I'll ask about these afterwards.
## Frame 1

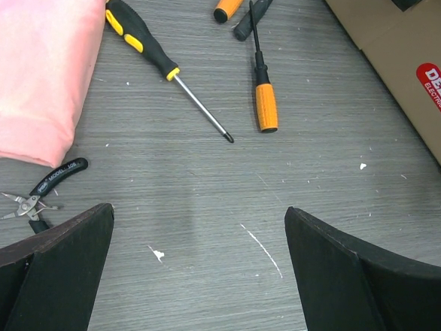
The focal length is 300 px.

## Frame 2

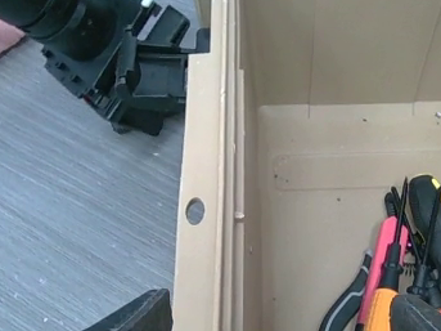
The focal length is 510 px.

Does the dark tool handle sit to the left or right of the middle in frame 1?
Left
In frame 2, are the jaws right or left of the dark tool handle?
Left
